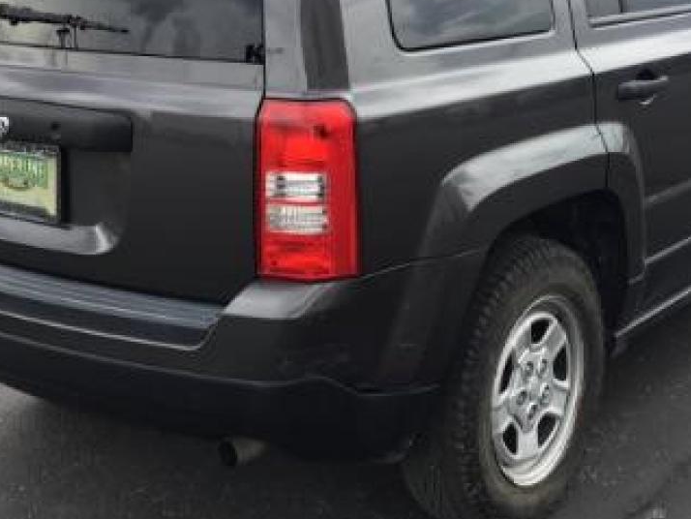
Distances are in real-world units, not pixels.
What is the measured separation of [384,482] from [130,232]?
1.23 meters

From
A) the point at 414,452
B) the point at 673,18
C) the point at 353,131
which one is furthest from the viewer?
the point at 673,18

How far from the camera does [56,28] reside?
116 inches

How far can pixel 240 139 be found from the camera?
2.64 meters

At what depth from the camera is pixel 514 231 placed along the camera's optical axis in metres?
3.13

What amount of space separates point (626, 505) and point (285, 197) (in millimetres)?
1477

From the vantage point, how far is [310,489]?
3.62 m

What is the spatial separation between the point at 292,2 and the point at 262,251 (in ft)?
1.76

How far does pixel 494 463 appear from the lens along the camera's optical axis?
10.3 feet

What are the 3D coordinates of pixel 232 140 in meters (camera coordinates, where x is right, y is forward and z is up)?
(-0.24, 2.65, 0.25)

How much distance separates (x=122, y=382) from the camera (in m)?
2.84

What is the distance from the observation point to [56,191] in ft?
9.70

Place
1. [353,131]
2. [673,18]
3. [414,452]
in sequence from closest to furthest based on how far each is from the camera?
[353,131] → [414,452] → [673,18]

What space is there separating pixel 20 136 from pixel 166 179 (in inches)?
17.8

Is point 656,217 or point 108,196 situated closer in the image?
point 108,196

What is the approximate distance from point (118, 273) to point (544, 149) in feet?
3.54

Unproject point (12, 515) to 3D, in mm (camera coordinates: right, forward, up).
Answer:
(-937, 3548, -720)

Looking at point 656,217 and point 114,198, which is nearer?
point 114,198

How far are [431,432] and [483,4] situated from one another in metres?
1.06

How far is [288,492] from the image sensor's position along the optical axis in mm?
3606

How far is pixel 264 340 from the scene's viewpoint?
2646mm

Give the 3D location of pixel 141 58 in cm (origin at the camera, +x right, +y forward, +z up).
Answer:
(-46, 279, 45)

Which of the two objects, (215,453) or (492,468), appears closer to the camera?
(492,468)
